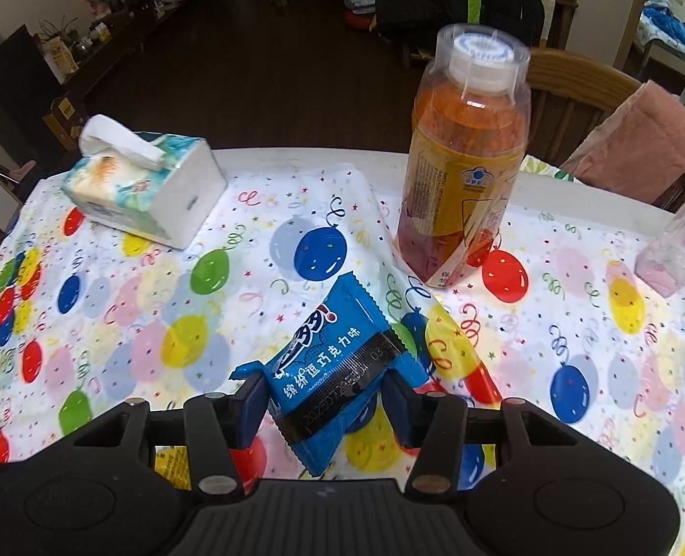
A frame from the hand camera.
How far off is the blue packet at pixel (x=329, y=356) from whoever took this picture? Round it.
Answer: 14 centimeters
depth from camera for the table at pixel (x=134, y=307)
Round it.
Answer: 29 centimeters
camera to the surface at (x=306, y=220) distance pls
Round it.
Answer: 31 centimeters
Can you tell if the surface at (x=171, y=267) is closer to the camera than the surface at (x=574, y=299)? Return a boolean.
Answer: false
Is the separation between the surface at (x=472, y=270) and the camera under 50 centimeters? Return a boolean.
Answer: true
What depth does the camera see the surface at (x=593, y=223) at? Round it.
Answer: 29 centimeters
What distance is the surface at (x=60, y=345) from the camera at? Round it.
Answer: 28 centimeters
